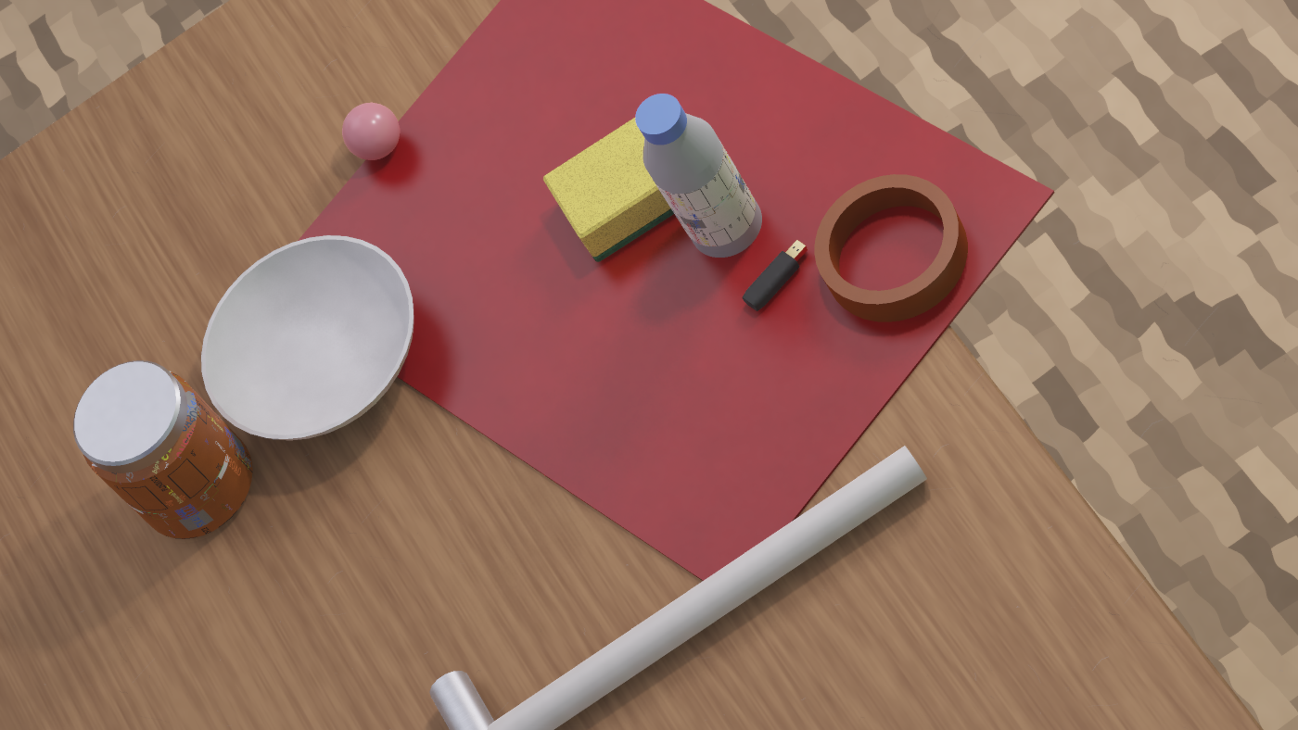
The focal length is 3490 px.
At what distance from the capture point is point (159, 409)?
224.6cm

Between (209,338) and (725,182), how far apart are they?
37.9 centimetres

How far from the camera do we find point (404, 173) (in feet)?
7.912

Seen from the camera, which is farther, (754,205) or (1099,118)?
(1099,118)

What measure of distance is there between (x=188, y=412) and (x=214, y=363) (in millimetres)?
100

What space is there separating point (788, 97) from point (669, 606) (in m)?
0.382

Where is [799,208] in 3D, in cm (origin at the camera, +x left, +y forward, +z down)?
(-9.9, 229.0, -10.2)

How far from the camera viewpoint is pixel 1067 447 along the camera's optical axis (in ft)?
9.721

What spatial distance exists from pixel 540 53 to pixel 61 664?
53.2 centimetres

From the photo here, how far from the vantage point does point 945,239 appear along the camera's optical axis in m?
2.213

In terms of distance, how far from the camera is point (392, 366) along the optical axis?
232.2 centimetres

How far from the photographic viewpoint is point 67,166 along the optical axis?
99.20 inches

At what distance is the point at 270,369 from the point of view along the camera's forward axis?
2.365 metres

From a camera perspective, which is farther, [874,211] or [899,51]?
[899,51]

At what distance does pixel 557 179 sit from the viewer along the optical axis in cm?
232.1

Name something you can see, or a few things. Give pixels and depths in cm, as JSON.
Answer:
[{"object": "bottle", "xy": [697, 178], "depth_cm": 221.1}, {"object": "bowl", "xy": [308, 338], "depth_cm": 236.7}]

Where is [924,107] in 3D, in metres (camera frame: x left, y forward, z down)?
(-0.251, 3.175, -0.234)

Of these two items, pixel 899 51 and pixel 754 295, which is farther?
pixel 899 51
